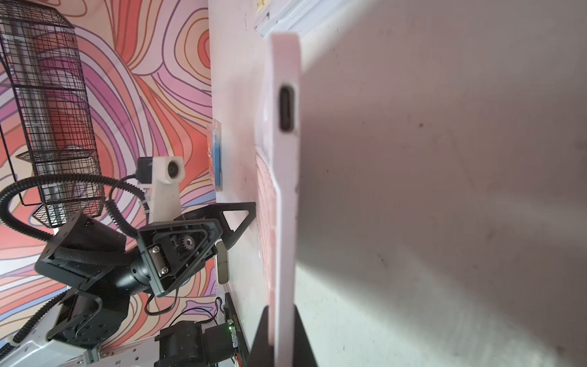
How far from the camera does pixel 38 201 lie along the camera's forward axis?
1.640 feet

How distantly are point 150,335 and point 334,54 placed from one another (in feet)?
2.974

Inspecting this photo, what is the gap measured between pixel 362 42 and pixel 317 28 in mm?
49

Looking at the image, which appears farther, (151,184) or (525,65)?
(151,184)

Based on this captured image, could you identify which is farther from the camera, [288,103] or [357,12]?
[357,12]

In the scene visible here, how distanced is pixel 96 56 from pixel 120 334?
723 mm

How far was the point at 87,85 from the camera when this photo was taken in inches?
19.90

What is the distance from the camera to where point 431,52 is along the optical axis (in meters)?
0.098

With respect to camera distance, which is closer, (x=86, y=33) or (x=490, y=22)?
(x=490, y=22)

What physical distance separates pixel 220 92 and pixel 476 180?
491mm

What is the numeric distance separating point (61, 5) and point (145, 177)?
0.500m

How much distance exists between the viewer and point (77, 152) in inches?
19.99

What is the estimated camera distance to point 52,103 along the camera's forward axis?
46.8 centimetres

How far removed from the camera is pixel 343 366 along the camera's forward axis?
169 mm

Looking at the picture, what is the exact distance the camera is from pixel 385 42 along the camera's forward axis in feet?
0.382

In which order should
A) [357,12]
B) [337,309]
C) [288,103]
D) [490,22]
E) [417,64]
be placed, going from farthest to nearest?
[337,309], [357,12], [417,64], [490,22], [288,103]

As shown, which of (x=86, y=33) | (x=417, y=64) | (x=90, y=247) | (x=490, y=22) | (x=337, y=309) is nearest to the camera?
(x=490, y=22)

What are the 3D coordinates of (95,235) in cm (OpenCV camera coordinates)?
(-23.6, 5.7, 25.7)

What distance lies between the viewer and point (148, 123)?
58.0 centimetres

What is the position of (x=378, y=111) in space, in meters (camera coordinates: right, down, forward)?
(0.044, -0.035, 0.123)

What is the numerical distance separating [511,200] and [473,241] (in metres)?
0.019

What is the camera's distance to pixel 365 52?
0.127 meters

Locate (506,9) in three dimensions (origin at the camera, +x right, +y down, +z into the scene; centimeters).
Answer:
(6.6, -5.1, 7.7)
